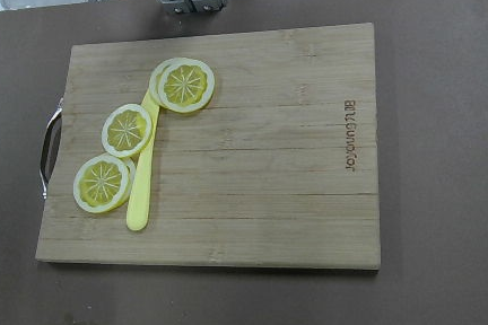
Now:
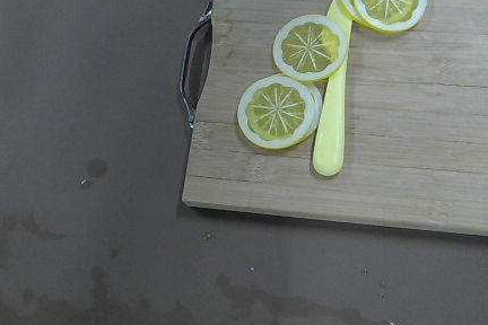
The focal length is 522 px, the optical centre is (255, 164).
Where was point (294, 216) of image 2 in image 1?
[118, 263]
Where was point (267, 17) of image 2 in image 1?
[100, 108]
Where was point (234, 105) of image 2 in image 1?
[73, 181]
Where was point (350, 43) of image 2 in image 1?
[158, 123]
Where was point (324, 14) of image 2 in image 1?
[139, 102]
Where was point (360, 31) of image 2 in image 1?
[167, 112]
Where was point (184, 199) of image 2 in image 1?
[36, 257]
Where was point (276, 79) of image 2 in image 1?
[102, 158]
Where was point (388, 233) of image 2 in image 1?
[188, 270]
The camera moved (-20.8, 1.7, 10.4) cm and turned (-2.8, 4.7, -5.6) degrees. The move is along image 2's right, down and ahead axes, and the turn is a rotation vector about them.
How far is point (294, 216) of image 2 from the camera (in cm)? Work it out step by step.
Match in image 1: (118, 263)
Lens distortion: small
With the camera's turn undone = (118, 263) rotated by (2.8, -4.7, 5.6) degrees = (64, 223)
Parallax in x = 64 − 294 = -230 px
Pixels from centre = 64 − 255 = -191 px
Depth = (focal length × move right − pixels from centre × move ahead) / parallax = (522 × (-20.8) − (-191) × 10.4) / (-230) = (-10857.6 − (-1986.4)) / (-230) = -8871.2 / (-230) = 38.6 cm
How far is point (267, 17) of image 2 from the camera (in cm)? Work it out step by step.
Match in image 1: (100, 108)
Lens distortion: small
With the camera's turn undone = (100, 108) rotated by (2.8, -4.7, 5.6) degrees = (59, 63)
Parallax in x = 59 − 267 = -208 px
Pixels from centre = 59 − 255 = -196 px
Depth = (focal length × move right − pixels from centre × move ahead) / parallax = (522 × (-20.8) − (-196) × 10.4) / (-208) = (-10857.6 − (-2038.4)) / (-208) = -8819.2 / (-208) = 42.4 cm
